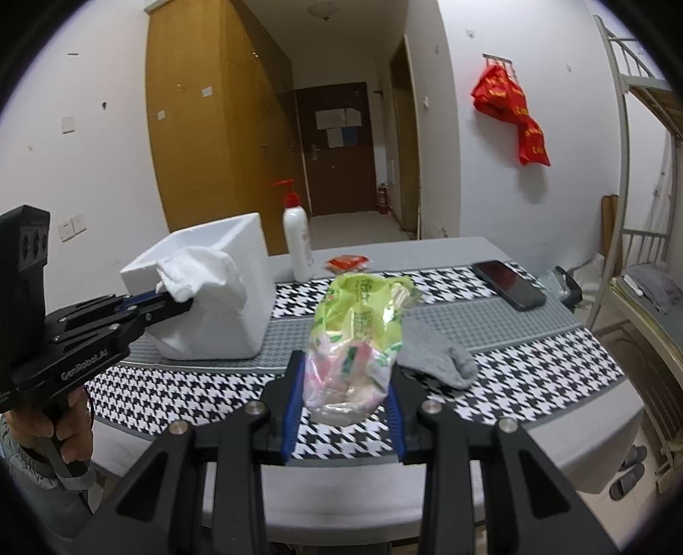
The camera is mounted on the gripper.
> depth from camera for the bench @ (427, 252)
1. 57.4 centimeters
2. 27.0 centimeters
1
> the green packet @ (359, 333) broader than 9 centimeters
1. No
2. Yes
1
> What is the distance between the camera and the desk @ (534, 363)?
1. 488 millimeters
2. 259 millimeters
2
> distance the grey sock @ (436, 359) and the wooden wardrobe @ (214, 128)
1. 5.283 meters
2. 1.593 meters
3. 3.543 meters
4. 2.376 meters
2
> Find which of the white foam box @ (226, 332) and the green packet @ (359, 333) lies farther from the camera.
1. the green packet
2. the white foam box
2
